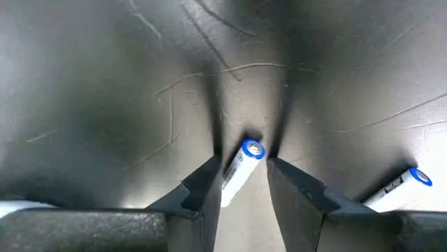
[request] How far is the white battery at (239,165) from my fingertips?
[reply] Around 0.007 metres
